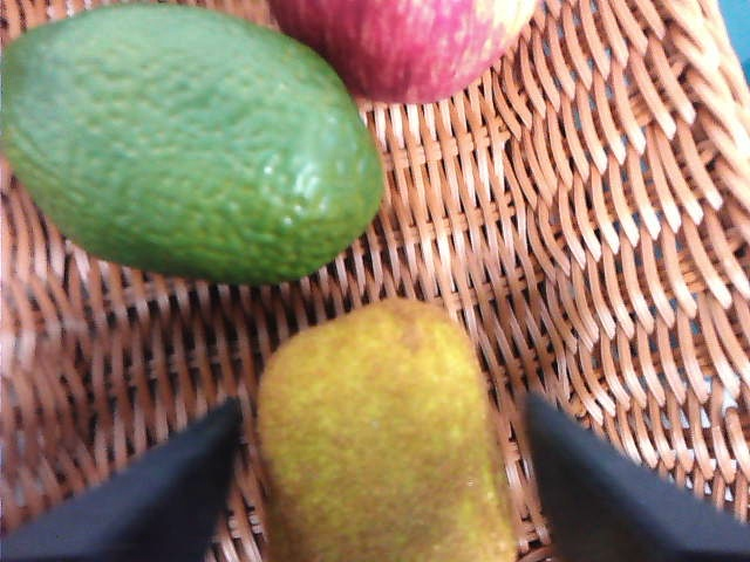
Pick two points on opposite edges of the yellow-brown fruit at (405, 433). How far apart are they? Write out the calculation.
Actual size ~ 4.8 cm
Edges: (261, 446), (495, 426)
Apparent size = sqrt((495 - 261)**2 + (446 - 426)**2) = 235 px
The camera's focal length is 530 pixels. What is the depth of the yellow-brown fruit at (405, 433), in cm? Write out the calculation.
Distance = focal length * actual size / apparent size = 530 * 4.8 / 235 = 10.8 cm
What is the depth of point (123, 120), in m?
0.101
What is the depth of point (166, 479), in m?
0.086
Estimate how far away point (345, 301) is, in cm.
15.2
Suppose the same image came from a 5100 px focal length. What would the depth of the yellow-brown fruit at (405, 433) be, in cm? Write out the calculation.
Distance = focal length * actual size / apparent size = 5100 * 4.8 / 235 = 104.2 cm
